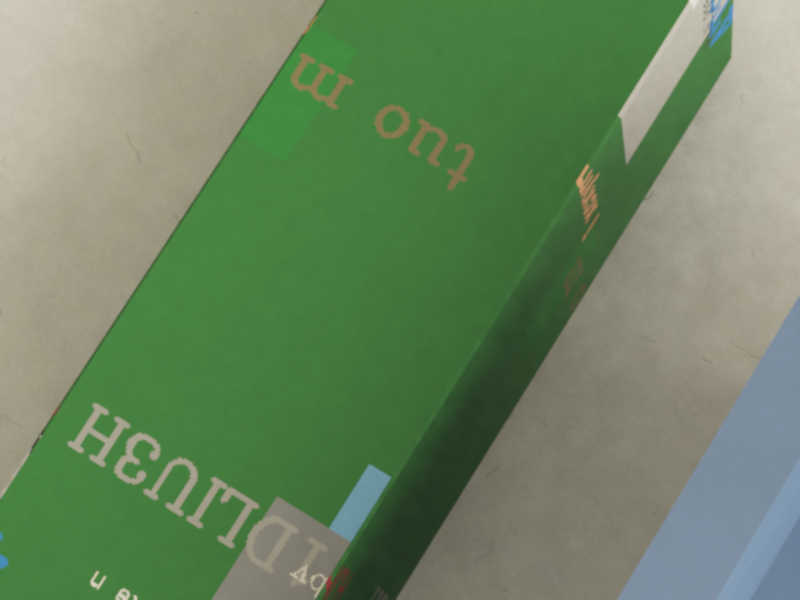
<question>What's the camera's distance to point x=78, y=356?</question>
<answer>0.497 m</answer>
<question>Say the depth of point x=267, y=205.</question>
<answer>0.426 m</answer>
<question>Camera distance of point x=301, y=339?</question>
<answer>0.418 m</answer>
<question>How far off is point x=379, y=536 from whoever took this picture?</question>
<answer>0.423 m</answer>
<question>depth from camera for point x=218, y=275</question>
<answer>0.424 m</answer>
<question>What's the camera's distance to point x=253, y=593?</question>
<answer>0.407 m</answer>
